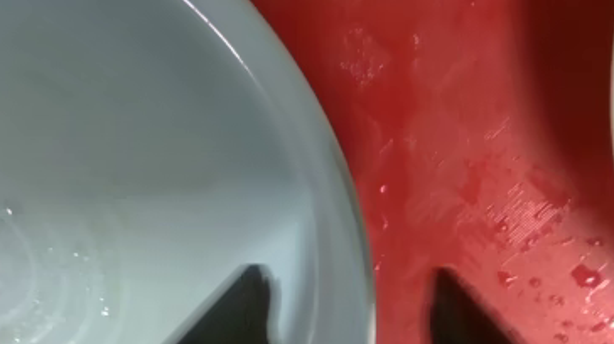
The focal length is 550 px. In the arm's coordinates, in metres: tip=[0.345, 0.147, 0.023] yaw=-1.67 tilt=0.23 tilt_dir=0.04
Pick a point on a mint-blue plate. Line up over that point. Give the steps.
Mint-blue plate: at (10, 129)
Spot straight below the gripper: (347, 232)
Gap right in the image ≈ -0.071 m
Gap up in the image ≈ 0.022 m
Image right, in the arm's axes = (cos(yaw), sin(yaw)) = (cos(-1.67), sin(-1.67)) = (-0.099, -0.995)
Image up, in the arm's axes = (-sin(yaw), cos(yaw)) = (0.995, -0.099)
Move = gap right * image right + gap up * image up = -0.071 * (-0.099, -0.995) + 0.022 * (0.995, -0.099) = (0.029, 0.068) m
Goal = tip + move = (0.345, 0.147) + (0.029, 0.068) = (0.374, 0.215) m
Distance to move = sqrt(0.029^2 + 0.068^2) = 0.074 m
Lined up already (within 0.02 m)? 0.074 >= 0.02, so no
